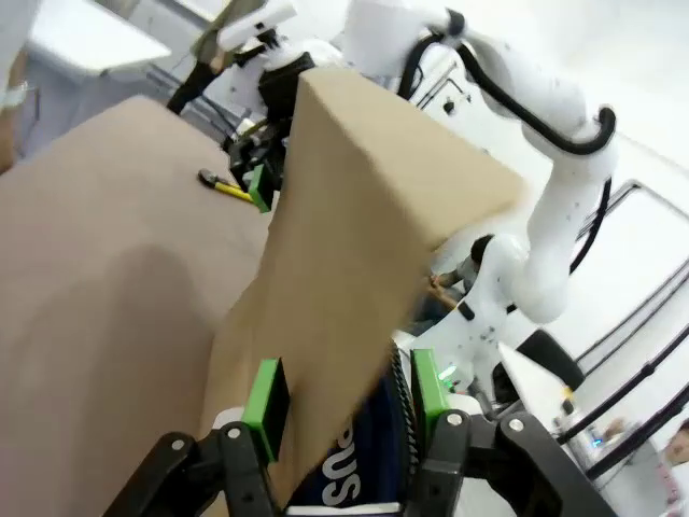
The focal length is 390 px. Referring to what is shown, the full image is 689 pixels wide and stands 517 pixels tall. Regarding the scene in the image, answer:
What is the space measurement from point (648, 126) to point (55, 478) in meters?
3.71

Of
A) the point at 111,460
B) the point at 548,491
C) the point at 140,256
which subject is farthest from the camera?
the point at 140,256

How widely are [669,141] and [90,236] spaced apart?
136.27 inches

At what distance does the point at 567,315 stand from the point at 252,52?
2.63 m

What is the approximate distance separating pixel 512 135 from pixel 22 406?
406.0 cm

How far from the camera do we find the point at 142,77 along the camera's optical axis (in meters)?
2.73

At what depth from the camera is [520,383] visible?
1084mm

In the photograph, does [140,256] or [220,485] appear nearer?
[220,485]

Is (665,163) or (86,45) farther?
(665,163)

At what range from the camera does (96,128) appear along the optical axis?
457 millimetres

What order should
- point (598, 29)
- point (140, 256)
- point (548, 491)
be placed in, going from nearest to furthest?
point (548, 491), point (140, 256), point (598, 29)

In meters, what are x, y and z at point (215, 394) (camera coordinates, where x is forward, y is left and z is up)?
(0.284, 0.102, -0.102)

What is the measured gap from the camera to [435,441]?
0.09 metres

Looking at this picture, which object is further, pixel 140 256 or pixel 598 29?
pixel 598 29

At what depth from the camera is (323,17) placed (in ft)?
10.09

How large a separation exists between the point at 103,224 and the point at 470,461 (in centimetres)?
40.2

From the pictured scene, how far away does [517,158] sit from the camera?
3.35 meters

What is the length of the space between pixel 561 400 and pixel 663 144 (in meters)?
2.43

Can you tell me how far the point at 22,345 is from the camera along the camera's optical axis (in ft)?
0.68

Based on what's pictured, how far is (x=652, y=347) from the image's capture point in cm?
181.3

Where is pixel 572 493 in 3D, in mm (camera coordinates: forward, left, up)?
(77, -59, -60)

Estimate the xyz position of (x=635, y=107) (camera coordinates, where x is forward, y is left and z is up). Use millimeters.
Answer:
(2547, -2544, 1383)

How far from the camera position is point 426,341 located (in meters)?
0.88
